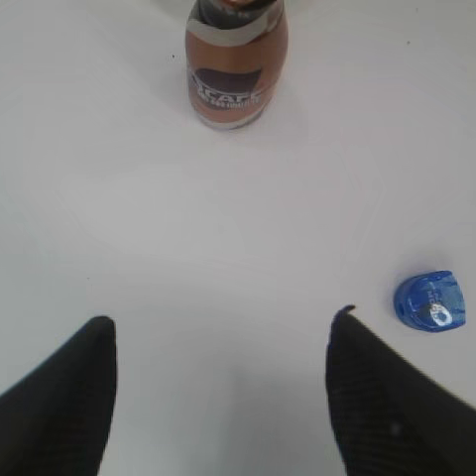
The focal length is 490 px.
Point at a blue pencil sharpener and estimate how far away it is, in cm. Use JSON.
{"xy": [431, 302], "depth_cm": 30.7}
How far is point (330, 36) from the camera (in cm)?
35.0
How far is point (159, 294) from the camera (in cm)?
32.5
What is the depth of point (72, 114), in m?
0.339
